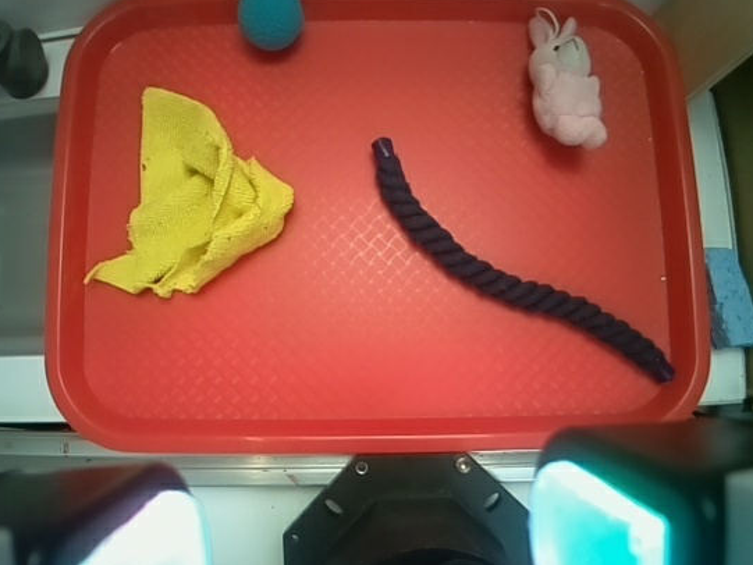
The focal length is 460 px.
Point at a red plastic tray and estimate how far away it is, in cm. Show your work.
Position in the image: (366, 397)
Edges: (52, 223), (699, 223)
Size in pixels = 699 - 52 = 647 px
Real size ≈ 41.4 cm
Depth = focal length * real size / size in pixels = 460 * 41.4 / 647 = 29.4 cm
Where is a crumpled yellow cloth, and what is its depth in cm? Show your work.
Position in the image: (198, 202)
Edges: (172, 295), (224, 129)
Size in pixels = sqrt((224 - 172)^2 + (295 - 129)^2) = 174 px
Real size ≈ 10.6 cm
Depth = focal length * real size / size in pixels = 460 * 10.6 / 174 = 28.0 cm
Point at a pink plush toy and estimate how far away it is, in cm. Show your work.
Position in the image: (569, 82)
Edges: (531, 83), (593, 74)
Size in pixels = sqrt((593 - 531)^2 + (83 - 74)^2) = 63 px
Real size ≈ 3.9 cm
Depth = focal length * real size / size in pixels = 460 * 3.9 / 63 = 28.5 cm
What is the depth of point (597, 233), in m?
0.294
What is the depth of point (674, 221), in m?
0.289
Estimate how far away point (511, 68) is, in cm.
29.8
